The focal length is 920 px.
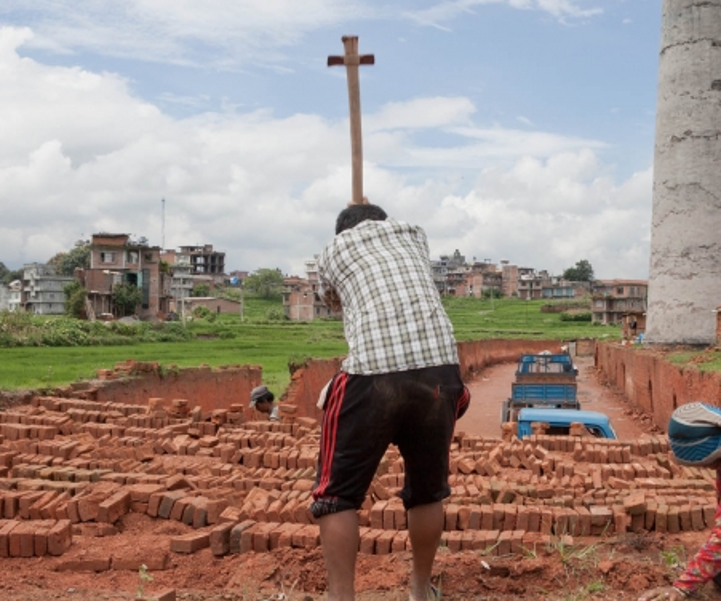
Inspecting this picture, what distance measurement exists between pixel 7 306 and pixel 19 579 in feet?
271

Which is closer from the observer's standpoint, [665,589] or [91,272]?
[665,589]

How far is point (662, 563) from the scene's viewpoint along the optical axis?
4.67m

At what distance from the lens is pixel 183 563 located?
193 inches

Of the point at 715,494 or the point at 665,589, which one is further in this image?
the point at 715,494

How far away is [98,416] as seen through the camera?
30.4ft

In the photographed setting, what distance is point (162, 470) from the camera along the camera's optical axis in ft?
22.9

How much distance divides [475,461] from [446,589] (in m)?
2.98

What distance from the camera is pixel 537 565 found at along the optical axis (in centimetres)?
452

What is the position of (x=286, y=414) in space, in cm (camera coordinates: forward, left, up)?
(1085, 84, -132)

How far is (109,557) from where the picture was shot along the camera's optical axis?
190 inches

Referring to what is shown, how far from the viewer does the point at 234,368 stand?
20.1 meters

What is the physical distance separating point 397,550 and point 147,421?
4615 millimetres

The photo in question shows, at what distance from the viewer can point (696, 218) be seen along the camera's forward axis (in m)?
19.1

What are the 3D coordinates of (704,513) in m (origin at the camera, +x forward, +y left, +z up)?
(5.27, -2.02, -1.26)

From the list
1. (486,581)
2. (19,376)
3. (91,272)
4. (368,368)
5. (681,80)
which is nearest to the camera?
(368,368)

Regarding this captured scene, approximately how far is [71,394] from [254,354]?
17597 mm

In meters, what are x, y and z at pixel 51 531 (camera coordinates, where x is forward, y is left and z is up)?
(5.01, 1.59, -1.20)

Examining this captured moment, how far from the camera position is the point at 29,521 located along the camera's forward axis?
537cm

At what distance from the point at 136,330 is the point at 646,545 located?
3424 cm

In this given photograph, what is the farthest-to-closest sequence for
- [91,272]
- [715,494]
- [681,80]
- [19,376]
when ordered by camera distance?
1. [91,272]
2. [681,80]
3. [19,376]
4. [715,494]

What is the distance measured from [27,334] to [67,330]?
2.12 m

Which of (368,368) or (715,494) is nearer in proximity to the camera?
(368,368)
